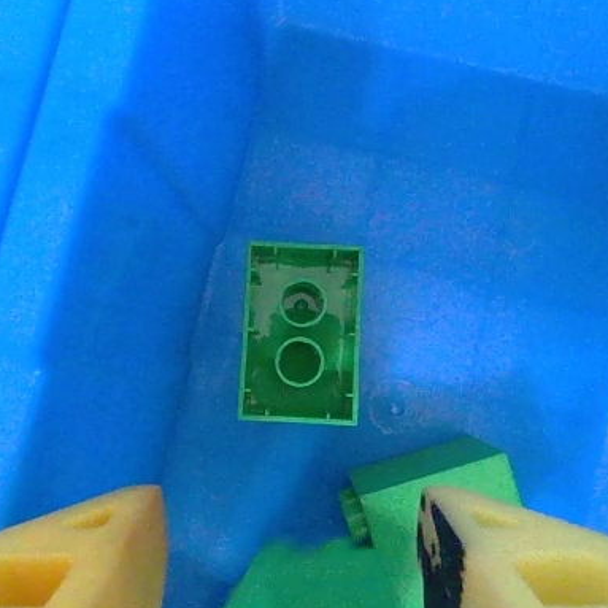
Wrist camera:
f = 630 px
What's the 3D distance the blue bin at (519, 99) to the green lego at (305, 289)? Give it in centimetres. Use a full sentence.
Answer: The direct distance between the blue bin at (519, 99) and the green lego at (305, 289) works out to 9.3 centimetres.
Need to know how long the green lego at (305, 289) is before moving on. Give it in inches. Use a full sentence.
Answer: The real-world length of the green lego at (305, 289) comes to approximately 1.9 inches.
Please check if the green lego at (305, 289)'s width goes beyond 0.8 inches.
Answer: yes
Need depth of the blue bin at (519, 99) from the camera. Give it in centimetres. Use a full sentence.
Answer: In camera coordinates, the blue bin at (519, 99) has a depth of 19.4 centimetres.
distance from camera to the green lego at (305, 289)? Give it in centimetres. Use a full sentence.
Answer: The distance between the lens and the green lego at (305, 289) is 17.1 centimetres.
